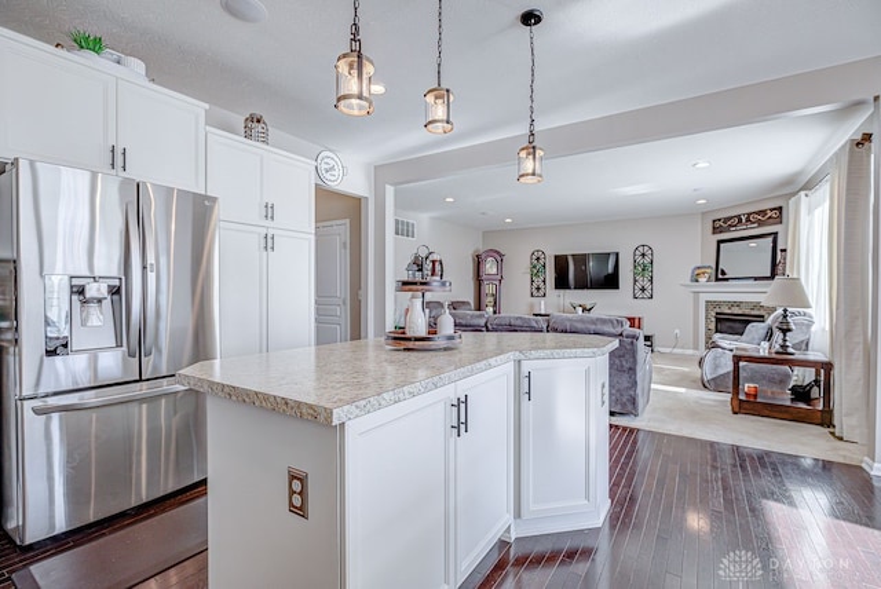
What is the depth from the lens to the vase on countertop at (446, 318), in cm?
208.8
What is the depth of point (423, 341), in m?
1.974
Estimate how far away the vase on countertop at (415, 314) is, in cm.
200.8
